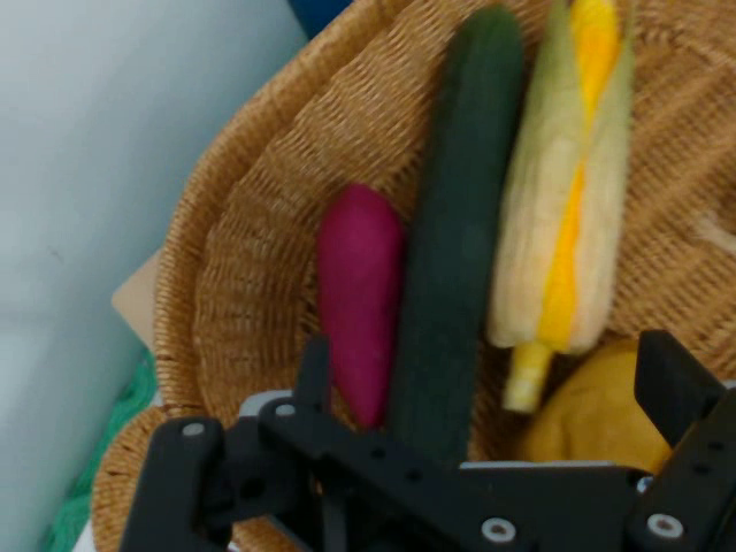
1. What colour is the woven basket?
The woven basket is golden brown.
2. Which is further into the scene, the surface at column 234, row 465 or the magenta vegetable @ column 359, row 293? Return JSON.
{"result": "magenta vegetable @ column 359, row 293"}
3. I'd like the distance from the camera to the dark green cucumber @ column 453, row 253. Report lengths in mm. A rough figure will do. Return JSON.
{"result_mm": 311}
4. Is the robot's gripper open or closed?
It is open.
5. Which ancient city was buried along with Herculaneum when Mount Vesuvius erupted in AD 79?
The city of Pompeii was buried in that eruption.
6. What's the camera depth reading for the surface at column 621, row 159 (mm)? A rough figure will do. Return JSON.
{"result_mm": 312}
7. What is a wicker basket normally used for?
It is normally used for holding or carrying things, such as food.
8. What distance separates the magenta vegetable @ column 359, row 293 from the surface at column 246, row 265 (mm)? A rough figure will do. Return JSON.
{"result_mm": 71}
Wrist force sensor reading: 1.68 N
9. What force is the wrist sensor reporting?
1.68 N
